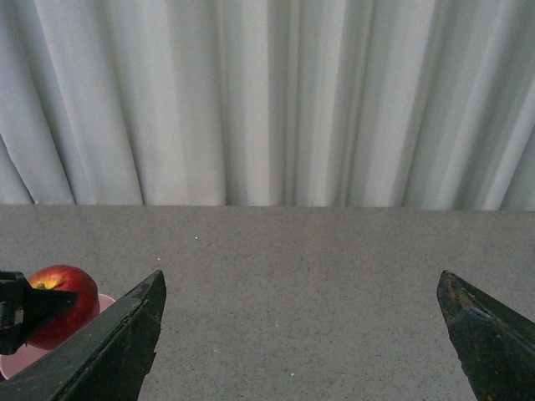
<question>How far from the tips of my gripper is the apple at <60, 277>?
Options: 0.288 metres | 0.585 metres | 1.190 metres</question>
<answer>0.288 metres</answer>
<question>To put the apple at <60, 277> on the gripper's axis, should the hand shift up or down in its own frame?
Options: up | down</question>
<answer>down</answer>
